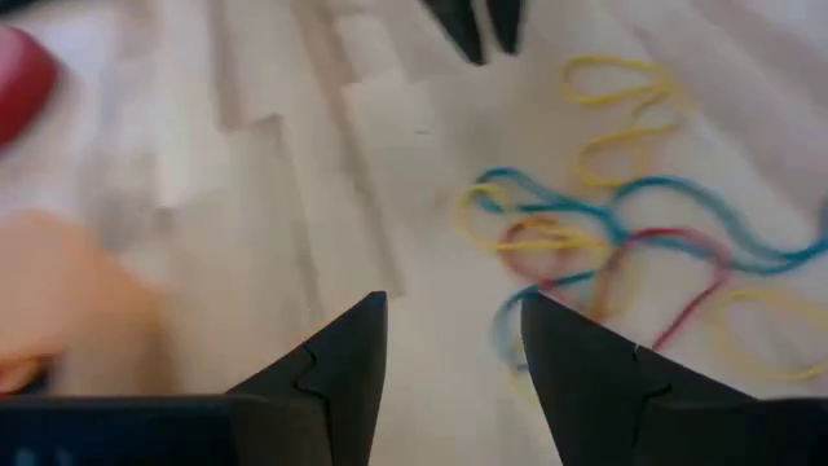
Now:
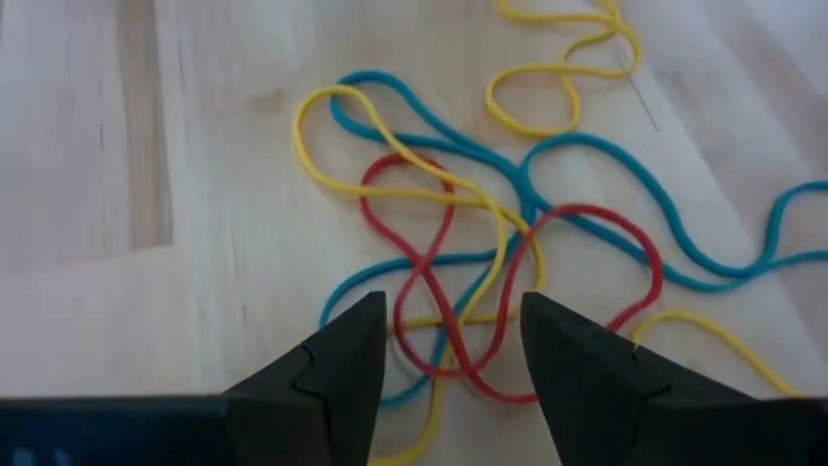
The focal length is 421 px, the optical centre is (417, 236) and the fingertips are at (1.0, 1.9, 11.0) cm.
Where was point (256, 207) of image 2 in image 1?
[446, 267]
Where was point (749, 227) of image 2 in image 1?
[808, 217]
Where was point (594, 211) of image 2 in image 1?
[664, 231]
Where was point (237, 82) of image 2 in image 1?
[417, 193]
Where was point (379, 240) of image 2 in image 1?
[521, 275]
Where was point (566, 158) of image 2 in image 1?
[640, 196]
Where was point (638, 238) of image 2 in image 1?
[703, 244]
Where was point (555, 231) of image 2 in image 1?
[637, 248]
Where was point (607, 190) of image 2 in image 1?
[675, 213]
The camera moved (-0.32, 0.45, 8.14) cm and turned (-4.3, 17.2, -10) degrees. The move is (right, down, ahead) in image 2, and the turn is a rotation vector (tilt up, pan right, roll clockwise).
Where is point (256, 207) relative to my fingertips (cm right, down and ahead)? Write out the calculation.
Same point in image 1: (446, 267)
Lens distortion: small
With the camera's turn undone = (446, 267) rotated by (4.3, -17.2, 10) degrees = (315, 229)
Disparity in x = 315 - 256 = 59 px
Pixels from centre = 315 - 417 = -102 px
Depth = (focal length · move right - pixels from centre · move ahead) / disparity = (421 · (-0.32) - (-102) · 8.14) / 59 = (-134.72 - (-830.28)) / 59 = 695.56 / 59 = 11.8 cm
Right of the camera = (x - centre x) · depth / focal length = (256 - 417) · 11.8 / 421 = -4.5 cm
Down from the camera = (y - centre y) · depth / focal length = (207 - 236) · 11.8 / 421 = -0.8 cm
From the fingertips = (right, down, depth) - fingertips = (-4.5, -0.8, 11.8) - (1.0, 1.9, 11.0) = (-5.5, -2.7, 0.8) cm
Would closing now pinch that exact spot? no
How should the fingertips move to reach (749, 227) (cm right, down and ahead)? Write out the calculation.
Same point in image 1: (808, 217)
Lens distortion: small
With the camera's turn undone = (808, 217) rotated by (4.3, -17.2, 10) degrees = (620, 238)
Disparity in x = 620 - 749 = -129 px
Pixels from centre = 620 - 417 = 203 px
Depth = (focal length · move right - pixels from centre · move ahead) / disparity = (421 · (-0.32) - 203 · 8.14) / (-129) = (-134.72 - 1652.42) / (-129) = -1787.14 / (-129) = 13.9 cm
Right of the camera ≈ 11.2 cm
Down from the camera ≈ -0.3 cm
From the fingertips = (right, down, depth) - fingertips = (11.2, -0.3, 13.9) - (1.0, 1.9, 11.0) = (10.2, -2.2, 2.9) cm
Would closing now pinch that exact spot? no
